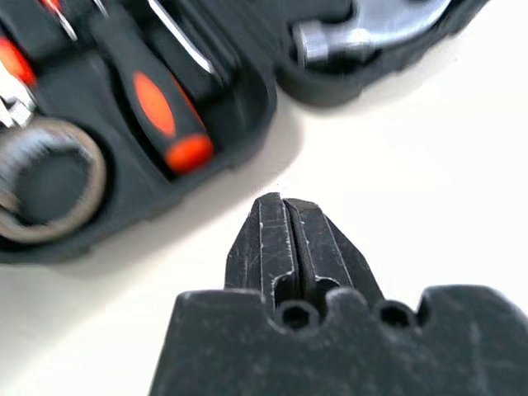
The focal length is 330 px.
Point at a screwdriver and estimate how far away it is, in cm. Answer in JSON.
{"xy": [169, 120], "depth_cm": 13.4}
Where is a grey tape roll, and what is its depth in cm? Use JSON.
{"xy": [46, 136], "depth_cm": 13.9}
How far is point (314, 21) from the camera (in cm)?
15.5
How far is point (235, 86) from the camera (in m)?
0.152
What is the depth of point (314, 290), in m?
0.064
